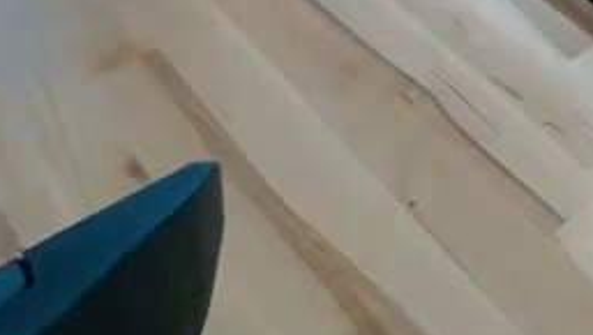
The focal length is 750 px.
### Estimate the distance from the camera to the point at x=287, y=299. (Unit: m) Digits only.
0.348

### What's the length of the vector from the point at x=446, y=102 to the point at x=541, y=63? (Unit: m) Digits only.
0.063

### How far does the point at x=430, y=174 lie from the point of view of this shot? (Unit: m) Digits only.
0.377

### How distant is the point at x=430, y=174 from the point at x=561, y=220? (Unit: m) Digits only.
0.068

